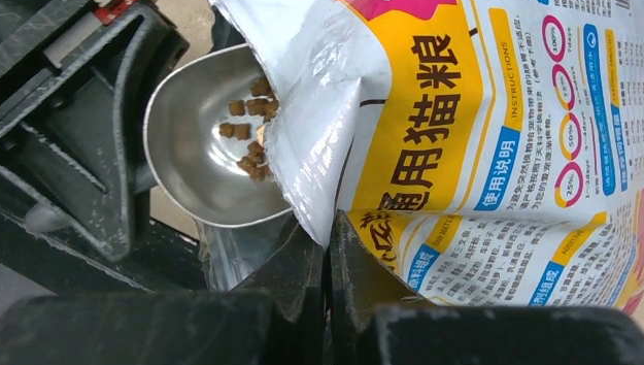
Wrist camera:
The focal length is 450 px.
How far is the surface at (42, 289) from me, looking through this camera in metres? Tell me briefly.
The depth is 0.450m.
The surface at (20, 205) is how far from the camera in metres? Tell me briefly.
I'd estimate 0.449m.
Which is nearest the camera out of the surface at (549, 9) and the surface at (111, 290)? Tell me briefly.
The closer one is the surface at (549, 9).
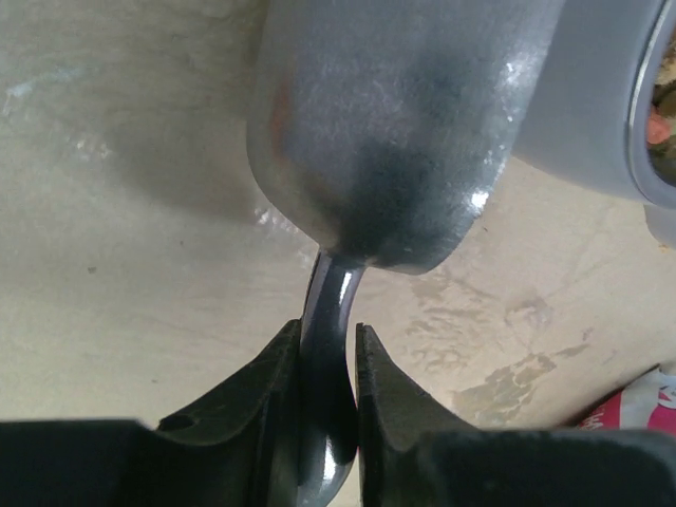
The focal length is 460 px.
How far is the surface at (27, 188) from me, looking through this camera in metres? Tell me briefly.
The depth is 0.129m.
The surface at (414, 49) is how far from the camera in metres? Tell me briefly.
I'd estimate 0.084m.
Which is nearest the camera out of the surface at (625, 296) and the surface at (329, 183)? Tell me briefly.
The closer one is the surface at (329, 183).
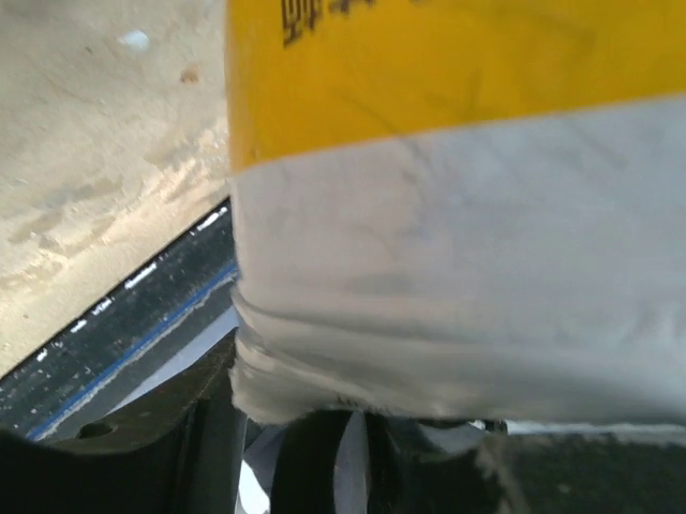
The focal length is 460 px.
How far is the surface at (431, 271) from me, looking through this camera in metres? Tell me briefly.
The depth is 0.061m.
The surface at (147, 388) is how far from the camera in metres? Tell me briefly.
I'd estimate 0.313m.
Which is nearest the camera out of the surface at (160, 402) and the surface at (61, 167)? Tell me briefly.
The closer one is the surface at (160, 402).
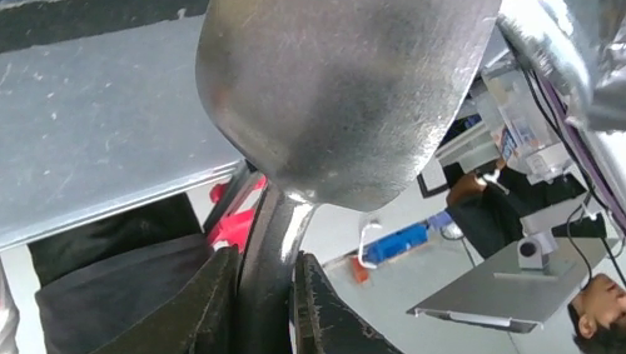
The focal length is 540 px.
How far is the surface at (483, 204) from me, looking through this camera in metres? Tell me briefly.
The depth is 1.610m.
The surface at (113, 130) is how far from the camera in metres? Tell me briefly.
I'd estimate 0.496m.
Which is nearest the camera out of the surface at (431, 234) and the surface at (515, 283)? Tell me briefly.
The closer one is the surface at (515, 283).
